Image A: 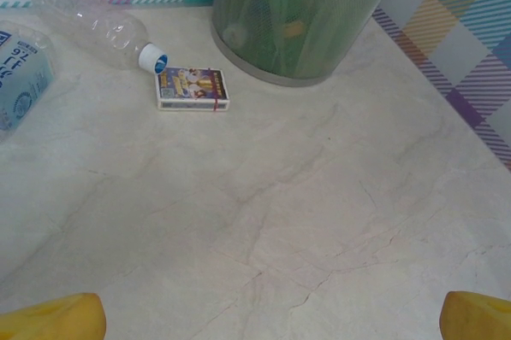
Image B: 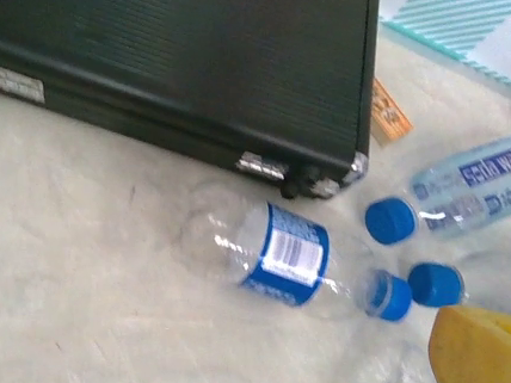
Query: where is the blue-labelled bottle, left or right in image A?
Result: left
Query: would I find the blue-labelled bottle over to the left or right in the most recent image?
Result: right
